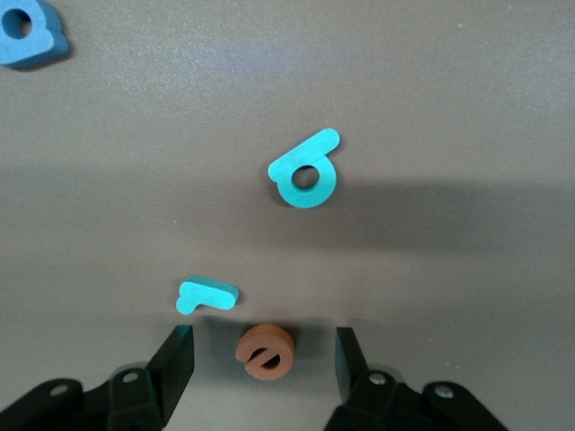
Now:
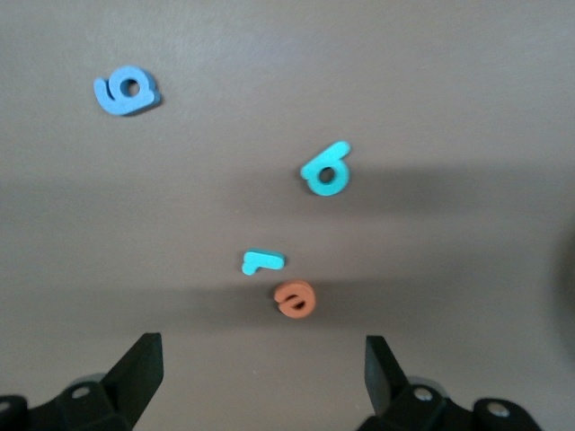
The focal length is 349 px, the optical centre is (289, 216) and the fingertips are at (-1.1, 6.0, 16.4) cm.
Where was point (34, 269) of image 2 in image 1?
out of view
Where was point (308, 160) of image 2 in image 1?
[280, 153]
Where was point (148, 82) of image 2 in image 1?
[45, 17]
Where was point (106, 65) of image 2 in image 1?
out of view
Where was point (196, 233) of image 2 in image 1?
[115, 249]
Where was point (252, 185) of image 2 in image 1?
[198, 185]
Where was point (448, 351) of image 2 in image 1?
out of view
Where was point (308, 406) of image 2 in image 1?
out of view
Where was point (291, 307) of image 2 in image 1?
[260, 365]
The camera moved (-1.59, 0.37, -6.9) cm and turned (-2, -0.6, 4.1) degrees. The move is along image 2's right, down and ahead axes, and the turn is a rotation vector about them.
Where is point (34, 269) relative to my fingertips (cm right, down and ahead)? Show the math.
Same point in image 1: out of view, so can't triangulate
Depth ~ 24.2 cm
Right of the camera ~ -17.9 cm
Down from the camera ~ 3.7 cm
Offset = (right, down, depth) - fingertips = (-17.9, 3.7, 24.2) - (-1.1, 6.0, 16.4) = (-16.8, -2.3, 7.8) cm
Between the fingers? no
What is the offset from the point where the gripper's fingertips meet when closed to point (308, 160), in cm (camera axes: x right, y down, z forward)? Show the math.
Same point in image 1: (280, 153)
Lens distortion: small
Without the rotation = (280, 153) rotated by (2, 0.6, -4.1) degrees = (279, 141)
Disparity in x = 279 - 308 = -29 px
Pixels from centre = 279 - 289 = -10 px
Depth = (focal length * move right - pixels from centre * move ahead) / disparity = (349 * (-1.59) - (-10) * (-6.9)) / (-29) = (-554.91 - 69) / (-29) = -623.91 / (-29) = 21.5 cm
Right of the camera = (x - centre x) * depth / focal length = (308 - 289) * 21.5 / 349 = 1.2 cm
Down from the camera = (y - centre y) * depth / focal length = (160 - 216) * 21.5 / 349 = -3.4 cm
Offset = (right, down, depth) - fingertips = (1.2, -3.4, 21.5) - (-1.1, 6.0, 16.4) = (2.3, -9.4, 5.1) cm
Between the fingers? no
